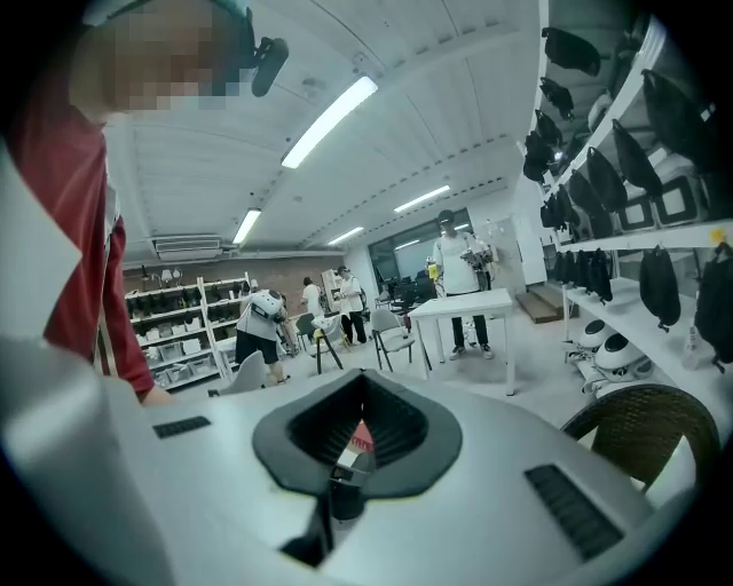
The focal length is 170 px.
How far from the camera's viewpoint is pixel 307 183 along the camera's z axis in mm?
2465

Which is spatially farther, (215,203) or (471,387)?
(215,203)

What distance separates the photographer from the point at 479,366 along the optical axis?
4.987ft

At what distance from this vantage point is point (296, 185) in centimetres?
243.2

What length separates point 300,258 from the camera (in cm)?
511.8

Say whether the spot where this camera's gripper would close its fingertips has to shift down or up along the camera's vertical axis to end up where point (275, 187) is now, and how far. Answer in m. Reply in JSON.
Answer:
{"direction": "up", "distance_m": 1.551}

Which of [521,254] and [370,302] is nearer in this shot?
[521,254]

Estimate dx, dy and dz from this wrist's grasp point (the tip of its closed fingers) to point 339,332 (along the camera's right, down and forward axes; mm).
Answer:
(-327, 540, 2078)

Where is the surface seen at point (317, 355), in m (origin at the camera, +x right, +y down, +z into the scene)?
(-0.577, 0.834, 1.976)

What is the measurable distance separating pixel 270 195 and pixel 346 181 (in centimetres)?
125.8

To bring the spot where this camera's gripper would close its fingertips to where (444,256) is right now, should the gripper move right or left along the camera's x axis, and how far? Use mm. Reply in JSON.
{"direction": "right", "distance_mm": 863}

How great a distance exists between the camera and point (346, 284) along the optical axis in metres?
3.21

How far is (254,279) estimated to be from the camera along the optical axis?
3845 mm

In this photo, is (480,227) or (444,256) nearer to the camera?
(444,256)

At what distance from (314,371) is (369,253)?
386.0 cm

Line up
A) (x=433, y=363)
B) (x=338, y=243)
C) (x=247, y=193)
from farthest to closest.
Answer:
(x=338, y=243) > (x=247, y=193) > (x=433, y=363)

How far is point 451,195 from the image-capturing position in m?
3.88

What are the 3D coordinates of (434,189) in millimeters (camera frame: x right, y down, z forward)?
(1317, -1856, 2909)

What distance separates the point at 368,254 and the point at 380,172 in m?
2.87

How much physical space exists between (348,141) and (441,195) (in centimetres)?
299.3

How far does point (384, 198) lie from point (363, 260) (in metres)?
2.29

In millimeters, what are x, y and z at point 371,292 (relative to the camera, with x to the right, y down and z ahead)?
(196, 175, 5376)

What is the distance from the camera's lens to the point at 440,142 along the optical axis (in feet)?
6.60

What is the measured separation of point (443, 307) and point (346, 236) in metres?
3.58

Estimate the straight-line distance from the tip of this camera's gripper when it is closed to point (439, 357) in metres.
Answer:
2.13

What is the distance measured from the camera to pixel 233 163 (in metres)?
1.53

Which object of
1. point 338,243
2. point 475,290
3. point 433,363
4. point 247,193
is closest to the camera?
point 475,290
